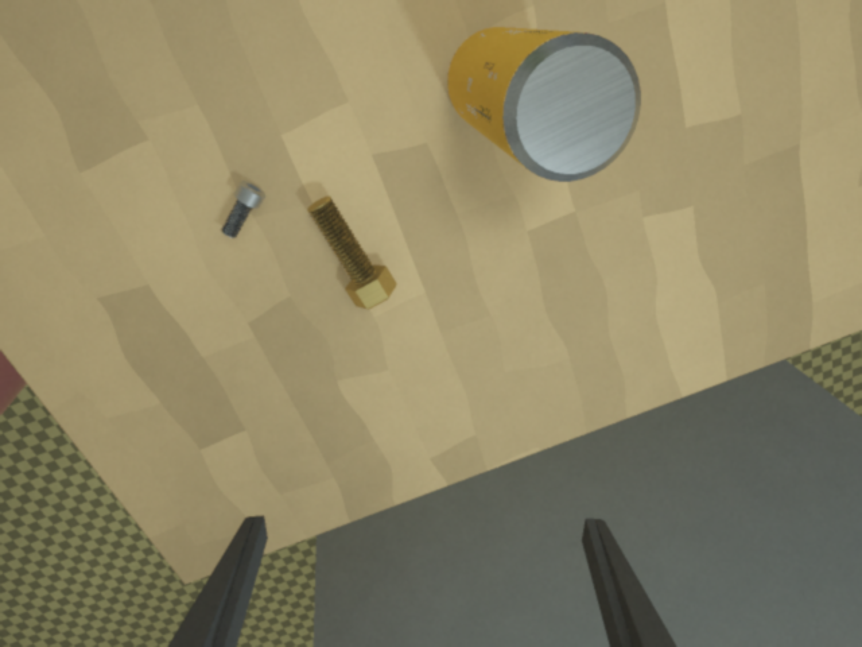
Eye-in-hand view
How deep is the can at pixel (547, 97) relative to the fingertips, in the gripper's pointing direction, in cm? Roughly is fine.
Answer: Estimated 14 centimetres.
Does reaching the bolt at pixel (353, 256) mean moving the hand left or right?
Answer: That's left.
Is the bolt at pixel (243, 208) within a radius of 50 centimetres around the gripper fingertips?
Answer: Yes.
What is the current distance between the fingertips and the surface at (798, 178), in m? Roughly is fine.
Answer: The surface at (798, 178) is 0.38 metres away.
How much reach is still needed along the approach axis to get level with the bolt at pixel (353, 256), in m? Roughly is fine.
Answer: I'd say 0.24 metres.
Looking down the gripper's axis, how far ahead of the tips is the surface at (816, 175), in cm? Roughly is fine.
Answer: Approximately 30 centimetres.
